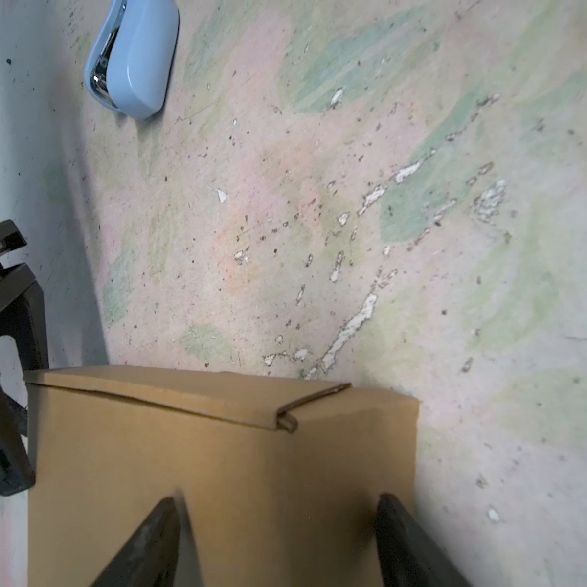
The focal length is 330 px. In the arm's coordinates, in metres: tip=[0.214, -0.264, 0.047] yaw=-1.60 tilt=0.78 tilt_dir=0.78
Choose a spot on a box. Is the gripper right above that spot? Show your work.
Box: at (223, 458)
Going straight down, the gripper lands at: (270, 511)
Gap right in the image ~ -0.003 m
Gap up in the image ~ 0.018 m
Image right, in the arm's axes = (cos(yaw), sin(yaw)) = (cos(-1.60), sin(-1.60)) = (-0.029, -1.000)
Image up, in the arm's axes = (-sin(yaw), cos(yaw)) = (1.000, -0.029)
Move = gap right * image right + gap up * image up = -0.003 * (-0.029, -1.000) + 0.018 * (1.000, -0.029) = (0.018, 0.002) m
New position = tip + move = (0.214, -0.264) + (0.018, 0.002) = (0.232, -0.262) m
Distance to move = sqrt(0.018**2 + 0.002**2) = 0.018 m
Lined up (within 0.02 m)? 0.018 < 0.02, so yes
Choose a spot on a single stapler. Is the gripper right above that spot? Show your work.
Single stapler: at (134, 55)
Going straight down, the gripper lands at: (270, 511)
Gap right in the image ~ -0.089 m
Gap up in the image ~ 0.174 m
Image right, in the arm's axes = (cos(yaw), sin(yaw)) = (cos(-1.60), sin(-1.60)) = (-0.029, -1.000)
Image up, in the arm's axes = (-sin(yaw), cos(yaw)) = (1.000, -0.029)
Move = gap right * image right + gap up * image up = -0.089 * (-0.029, -1.000) + 0.174 * (1.000, -0.029) = (0.177, 0.084) m
New position = tip + move = (0.214, -0.264) + (0.177, 0.084) = (0.391, -0.180) m
Distance to move = sqrt(0.177**2 + 0.084**2) = 0.196 m
Lined up (within 0.02 m)? 0.196 >= 0.02, so no
